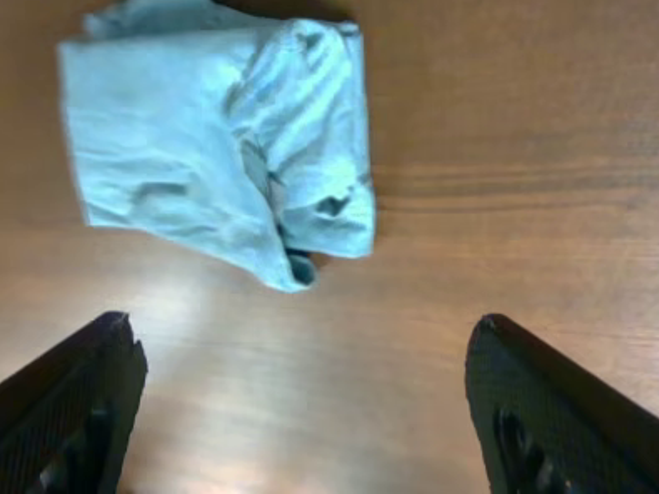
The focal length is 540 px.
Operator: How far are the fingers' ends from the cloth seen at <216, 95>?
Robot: 0.225 m
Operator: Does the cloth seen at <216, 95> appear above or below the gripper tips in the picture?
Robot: above
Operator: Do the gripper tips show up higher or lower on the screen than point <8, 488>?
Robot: higher
